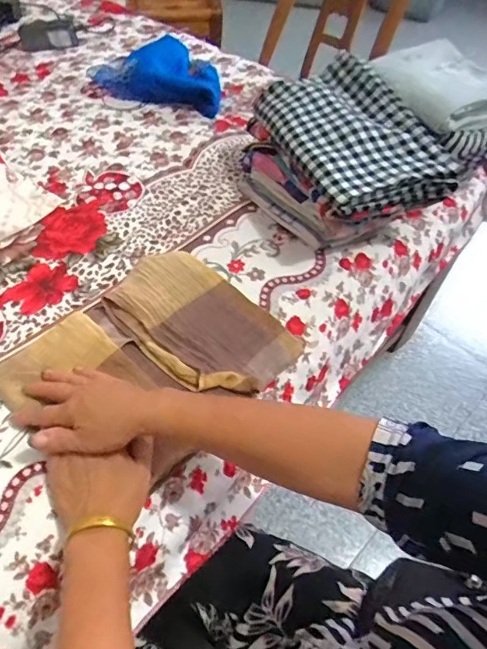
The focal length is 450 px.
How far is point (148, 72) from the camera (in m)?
0.926
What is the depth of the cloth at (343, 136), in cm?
61.5
